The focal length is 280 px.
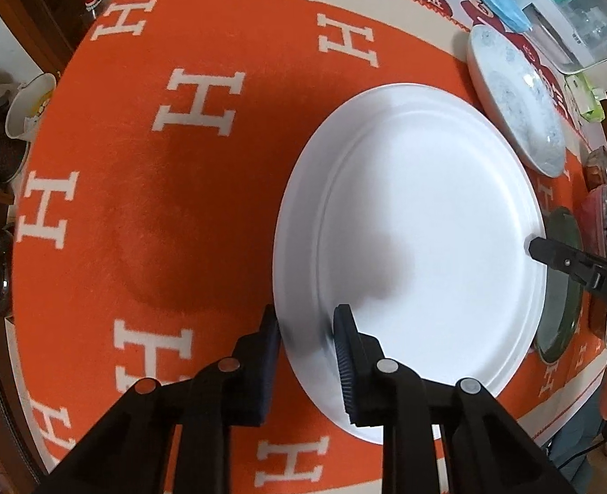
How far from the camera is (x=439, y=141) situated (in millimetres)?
149

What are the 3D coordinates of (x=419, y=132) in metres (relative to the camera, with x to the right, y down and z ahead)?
(0.069, -0.068, 0.143)

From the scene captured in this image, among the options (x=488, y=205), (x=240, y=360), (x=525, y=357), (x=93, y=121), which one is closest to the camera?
(x=240, y=360)

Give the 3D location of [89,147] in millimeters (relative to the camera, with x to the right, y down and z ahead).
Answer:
(-121, -56, 115)

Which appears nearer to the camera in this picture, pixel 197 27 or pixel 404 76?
pixel 197 27

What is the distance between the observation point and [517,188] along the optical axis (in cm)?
16.5

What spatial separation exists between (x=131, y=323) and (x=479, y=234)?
219 mm

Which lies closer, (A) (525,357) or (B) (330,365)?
(B) (330,365)

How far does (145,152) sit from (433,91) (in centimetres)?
17.4

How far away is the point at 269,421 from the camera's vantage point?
0.136m

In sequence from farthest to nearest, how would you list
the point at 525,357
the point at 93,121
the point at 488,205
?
the point at 525,357
the point at 488,205
the point at 93,121

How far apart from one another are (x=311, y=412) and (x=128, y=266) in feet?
0.427

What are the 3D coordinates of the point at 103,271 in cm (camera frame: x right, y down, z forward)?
(-10.5, 1.3, 11.7)

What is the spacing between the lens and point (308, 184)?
118 millimetres

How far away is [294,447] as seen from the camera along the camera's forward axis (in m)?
0.138

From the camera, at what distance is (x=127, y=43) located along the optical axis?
0.118 metres

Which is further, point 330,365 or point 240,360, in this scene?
point 330,365

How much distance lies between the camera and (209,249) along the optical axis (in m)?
0.132

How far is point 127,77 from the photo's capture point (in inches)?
4.72

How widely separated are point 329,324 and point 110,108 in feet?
0.563

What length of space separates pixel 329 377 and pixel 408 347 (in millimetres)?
55

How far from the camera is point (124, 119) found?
12.0cm

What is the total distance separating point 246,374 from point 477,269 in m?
0.161
